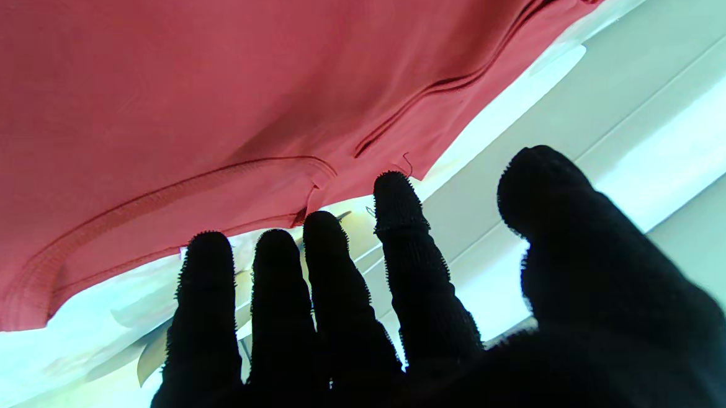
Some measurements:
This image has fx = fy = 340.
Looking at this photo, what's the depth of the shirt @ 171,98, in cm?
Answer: about 10.5 centimetres
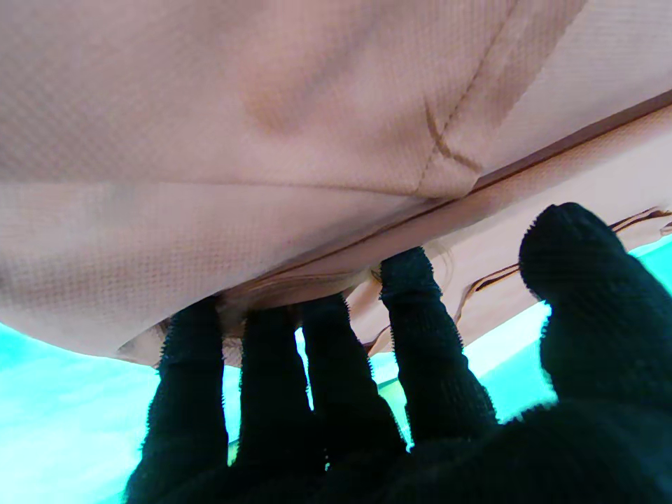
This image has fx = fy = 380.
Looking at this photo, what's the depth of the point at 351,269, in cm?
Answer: about 13.3 centimetres
